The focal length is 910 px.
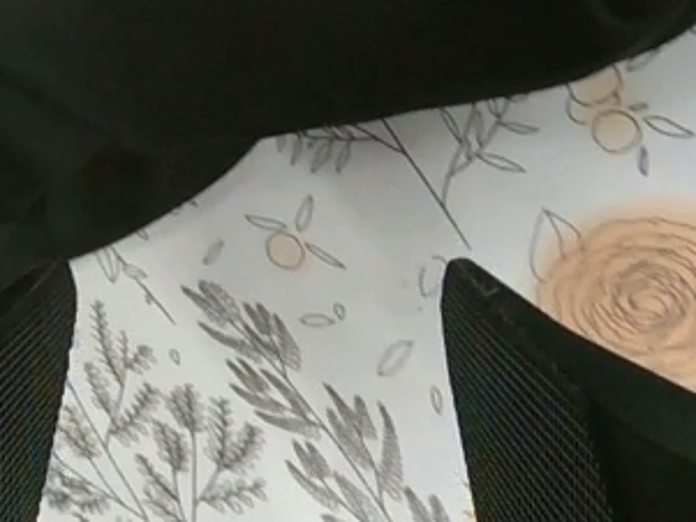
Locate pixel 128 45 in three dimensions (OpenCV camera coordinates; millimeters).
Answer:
(-39, -39, 157)

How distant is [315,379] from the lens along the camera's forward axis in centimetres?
22.2

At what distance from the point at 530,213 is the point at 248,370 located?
84 millimetres

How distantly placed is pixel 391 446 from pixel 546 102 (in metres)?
0.096

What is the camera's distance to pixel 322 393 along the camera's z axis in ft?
0.735

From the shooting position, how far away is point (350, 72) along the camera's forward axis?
0.505ft

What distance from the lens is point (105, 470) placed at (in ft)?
0.872

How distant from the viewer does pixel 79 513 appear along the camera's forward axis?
11.06 inches

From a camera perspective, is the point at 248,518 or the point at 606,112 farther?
the point at 248,518

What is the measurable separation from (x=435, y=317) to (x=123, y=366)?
8.9cm

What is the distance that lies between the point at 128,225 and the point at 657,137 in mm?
106

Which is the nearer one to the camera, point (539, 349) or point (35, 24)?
point (539, 349)

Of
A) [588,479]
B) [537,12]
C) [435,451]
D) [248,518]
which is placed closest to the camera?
[588,479]

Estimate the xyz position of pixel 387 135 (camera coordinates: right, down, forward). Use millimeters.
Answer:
(8, -26, 183)

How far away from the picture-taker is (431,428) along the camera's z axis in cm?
21.9

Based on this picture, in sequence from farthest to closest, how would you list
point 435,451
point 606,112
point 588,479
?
point 435,451 > point 606,112 > point 588,479

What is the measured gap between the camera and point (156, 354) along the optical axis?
23.5cm

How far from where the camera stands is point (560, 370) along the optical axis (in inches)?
3.98

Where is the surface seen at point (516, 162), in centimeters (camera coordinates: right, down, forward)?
(3.2, -1.9, 17.8)

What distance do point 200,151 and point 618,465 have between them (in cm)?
12.0

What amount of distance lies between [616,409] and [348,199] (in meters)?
0.110

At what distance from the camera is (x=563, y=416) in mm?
95

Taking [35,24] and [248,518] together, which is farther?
[248,518]
